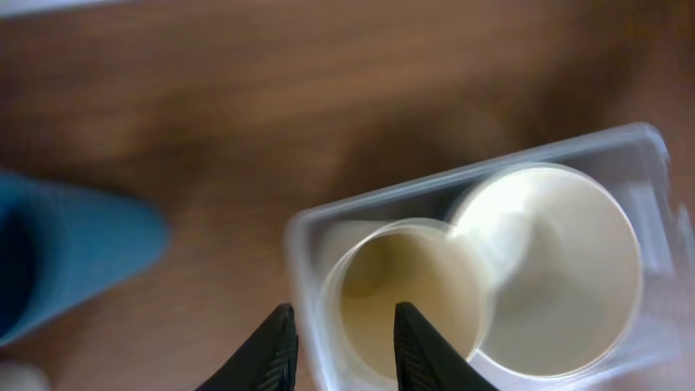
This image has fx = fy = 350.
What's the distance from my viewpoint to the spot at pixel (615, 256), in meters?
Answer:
Approx. 0.296m.
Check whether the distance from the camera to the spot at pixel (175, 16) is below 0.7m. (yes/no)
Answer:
Yes.
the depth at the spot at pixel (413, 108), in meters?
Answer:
Approx. 0.368m.
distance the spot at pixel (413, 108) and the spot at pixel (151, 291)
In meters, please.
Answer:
Approx. 0.315m.
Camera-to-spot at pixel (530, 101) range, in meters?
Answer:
Approx. 0.382m.
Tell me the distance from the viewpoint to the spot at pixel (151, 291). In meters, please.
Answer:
Approx. 0.333m.
